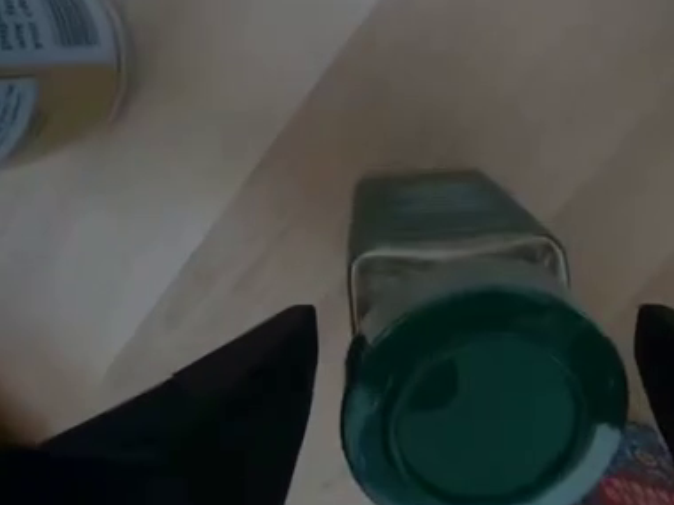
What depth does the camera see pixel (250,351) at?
86 millimetres
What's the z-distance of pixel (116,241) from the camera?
191 millimetres
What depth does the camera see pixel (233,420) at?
74 millimetres
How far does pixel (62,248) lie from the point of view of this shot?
192 millimetres
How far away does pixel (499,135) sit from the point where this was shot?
174 millimetres
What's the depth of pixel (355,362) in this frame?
86 millimetres
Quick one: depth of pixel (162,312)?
198 millimetres
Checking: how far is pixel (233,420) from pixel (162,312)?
131 millimetres
